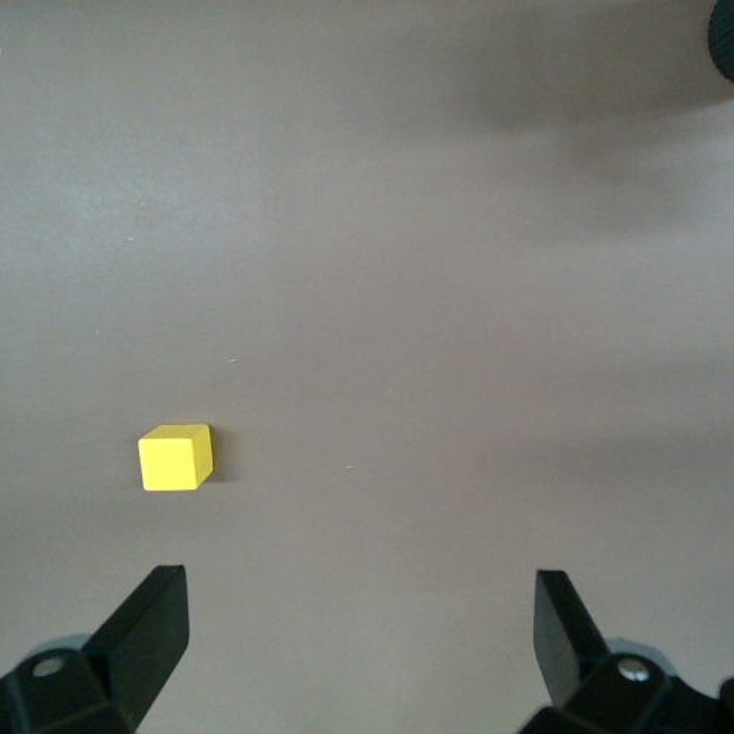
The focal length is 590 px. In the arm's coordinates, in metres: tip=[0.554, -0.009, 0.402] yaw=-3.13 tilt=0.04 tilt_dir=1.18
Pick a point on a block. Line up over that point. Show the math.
Block: pixel (175, 459)
Going straight down, the gripper lands at: (397, 366)
Error right in the image: about -0.199 m
Error up in the image: about -0.075 m
Image right, in the arm's axes = (cos(yaw), sin(yaw)) = (cos(-3.13), sin(-3.13)) = (-1.000, -0.012)
Image up, in the arm's axes = (-sin(yaw), cos(yaw)) = (0.012, -1.000)
Move = error right * image right + error up * image up = -0.199 * (-1.000, -0.012) + (-0.075) * (0.012, -1.000) = (0.198, 0.077) m
Goal = tip + move = (0.554, -0.009) + (0.198, 0.077) = (0.752, 0.068) m
Length of the move = sqrt(0.198^2 + 0.077^2) = 0.212 m
Lined up before the move (within 0.02 m)? 0.212 >= 0.02, so no
